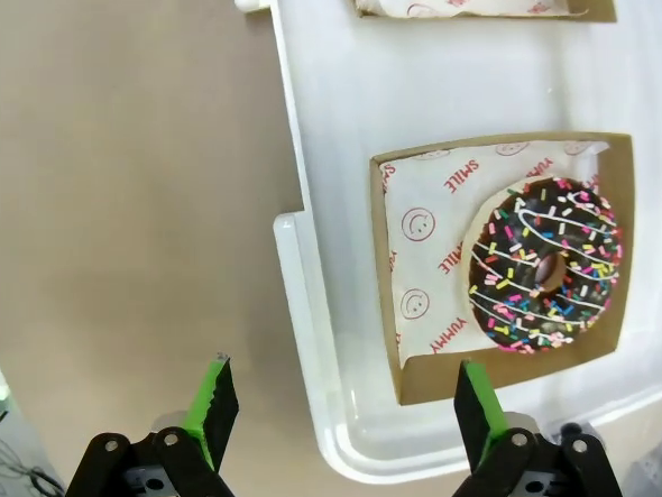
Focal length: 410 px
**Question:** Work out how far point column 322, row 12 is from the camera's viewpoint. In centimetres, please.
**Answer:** 17.3 centimetres

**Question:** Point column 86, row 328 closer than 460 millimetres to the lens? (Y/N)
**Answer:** Y

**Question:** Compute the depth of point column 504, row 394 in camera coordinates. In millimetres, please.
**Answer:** 237 millimetres

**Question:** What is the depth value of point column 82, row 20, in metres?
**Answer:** 0.176 metres

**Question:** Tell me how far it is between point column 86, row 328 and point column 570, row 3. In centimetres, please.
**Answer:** 34.6 centimetres

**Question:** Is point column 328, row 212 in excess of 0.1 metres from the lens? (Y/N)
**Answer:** Y

